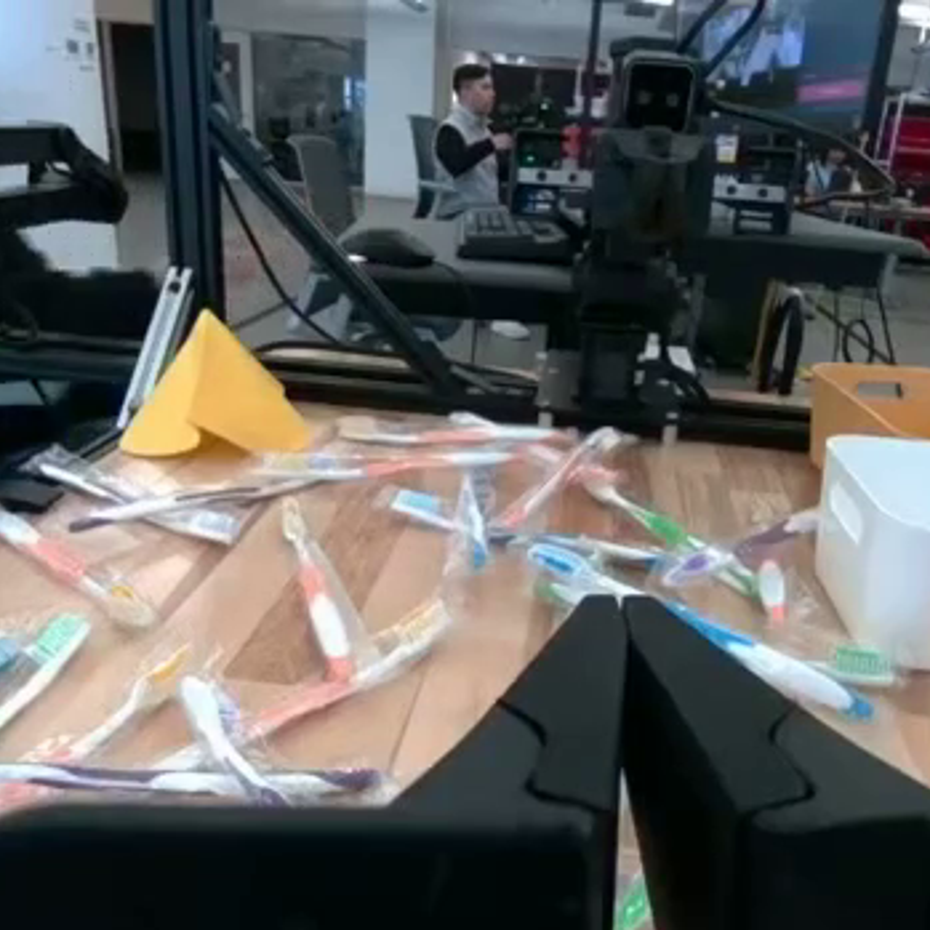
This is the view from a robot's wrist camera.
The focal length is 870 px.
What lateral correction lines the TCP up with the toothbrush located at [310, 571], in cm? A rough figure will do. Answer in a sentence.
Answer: The off-center distance of the toothbrush located at [310, 571] from the gripper centerline is 13 cm left.
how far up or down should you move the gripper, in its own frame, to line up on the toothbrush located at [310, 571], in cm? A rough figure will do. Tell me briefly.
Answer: It's 15 cm down in the gripper's frame.
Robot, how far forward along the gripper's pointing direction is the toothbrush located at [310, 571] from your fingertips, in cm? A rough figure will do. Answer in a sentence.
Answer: Along the tool axis, the toothbrush located at [310, 571] sits beyond the tool tip by 32 cm.
